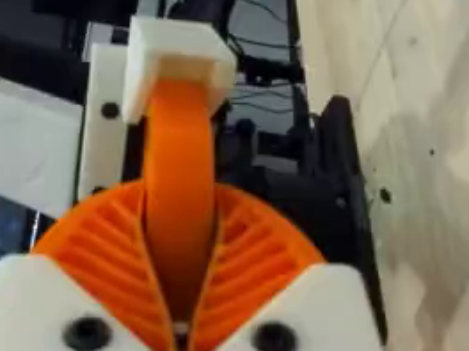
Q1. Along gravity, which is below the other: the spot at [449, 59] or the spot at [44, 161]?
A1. It's the spot at [449, 59].

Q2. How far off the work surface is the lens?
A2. The camera is at 200 millimetres.

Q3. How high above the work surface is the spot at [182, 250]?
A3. It's 172 millimetres up.

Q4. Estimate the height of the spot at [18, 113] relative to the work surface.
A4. It's 229 millimetres up.

